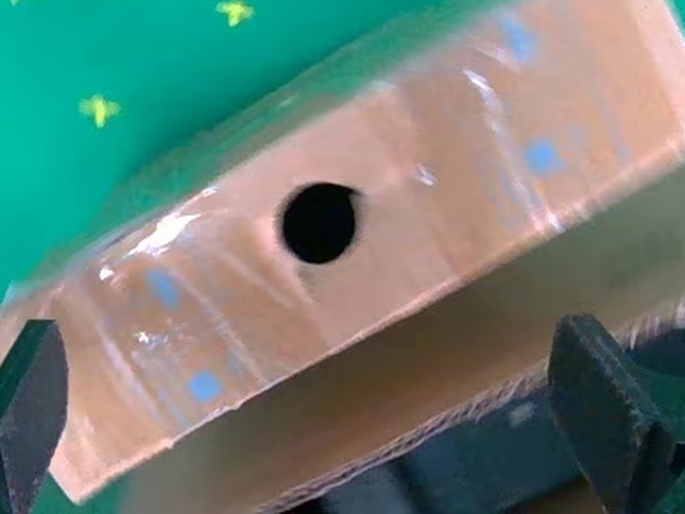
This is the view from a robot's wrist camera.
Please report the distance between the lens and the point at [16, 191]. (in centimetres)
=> 39.8 centimetres
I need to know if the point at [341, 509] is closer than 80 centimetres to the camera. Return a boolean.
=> True
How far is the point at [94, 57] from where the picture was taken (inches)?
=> 15.0 inches
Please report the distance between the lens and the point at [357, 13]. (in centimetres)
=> 38.3 centimetres
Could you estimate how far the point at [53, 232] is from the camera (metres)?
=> 0.405 metres
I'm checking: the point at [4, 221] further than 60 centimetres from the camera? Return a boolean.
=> False
